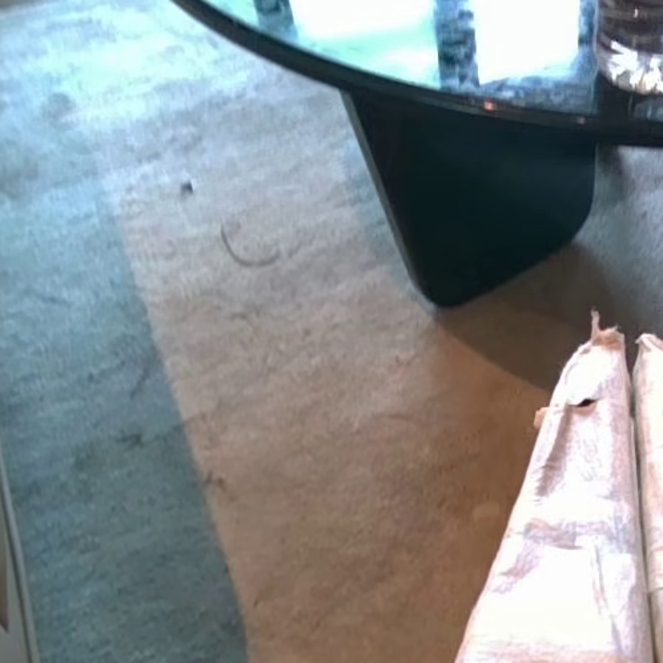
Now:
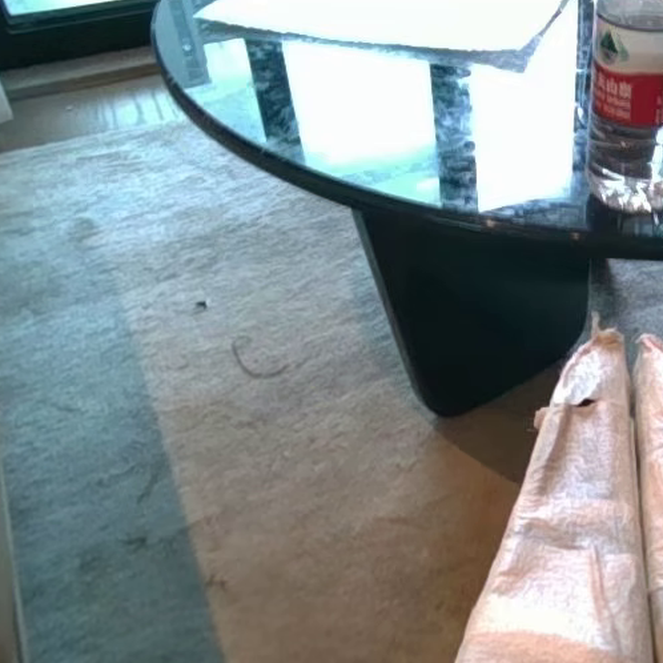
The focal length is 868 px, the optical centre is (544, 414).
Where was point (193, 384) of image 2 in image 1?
[182, 273]
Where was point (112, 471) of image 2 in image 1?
[102, 366]
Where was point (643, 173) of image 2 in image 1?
[658, 48]
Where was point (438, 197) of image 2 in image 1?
[433, 76]
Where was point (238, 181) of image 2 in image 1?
[221, 52]
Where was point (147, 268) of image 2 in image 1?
[128, 147]
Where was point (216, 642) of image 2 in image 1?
[216, 541]
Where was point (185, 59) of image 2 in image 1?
out of view
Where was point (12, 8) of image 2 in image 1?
out of view
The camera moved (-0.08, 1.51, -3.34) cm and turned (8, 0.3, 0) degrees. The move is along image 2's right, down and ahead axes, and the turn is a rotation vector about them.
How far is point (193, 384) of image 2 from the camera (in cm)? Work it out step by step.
Match in image 1: (182, 273)
Lens distortion: small
Corrected for the turn = (182, 273) rotated by (-8, -0.3, 0) degrees = (181, 395)
Parallax in x = 181 - 193 = -12 px
Pixels from centre = 181 - 544 = -363 px
Depth = (focal length * move right - pixels from centre * move ahead) / parallax = (868 * (-0.08) - (-363) * (-3.34)) / (-12) = (-69.44 - 1212.42) / (-12) = -1281.86 / (-12) = 106.8 cm
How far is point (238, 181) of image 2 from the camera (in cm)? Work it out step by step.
Match in image 1: (221, 52)
Lens distortion: small
Corrected for the turn = (221, 52) rotated by (-8, -0.3, 0) degrees = (231, 187)
Parallax in x = 231 - 238 = -7 px, too small to triangulate
Depth by eye: about 140.9 cm
